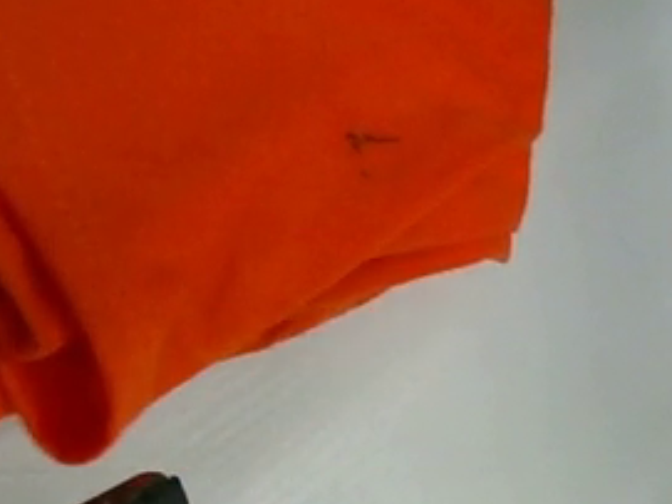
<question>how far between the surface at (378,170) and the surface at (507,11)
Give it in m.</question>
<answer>0.059m</answer>
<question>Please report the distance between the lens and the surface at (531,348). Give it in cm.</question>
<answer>It's about 34.1cm away.</answer>
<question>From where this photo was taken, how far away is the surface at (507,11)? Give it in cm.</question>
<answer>Its depth is about 26.9cm.</answer>
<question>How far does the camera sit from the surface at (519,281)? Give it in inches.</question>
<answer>Its depth is about 13.0in.</answer>
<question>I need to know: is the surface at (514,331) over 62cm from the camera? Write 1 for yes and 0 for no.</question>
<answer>0</answer>
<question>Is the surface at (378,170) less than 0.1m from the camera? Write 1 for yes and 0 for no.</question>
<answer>0</answer>
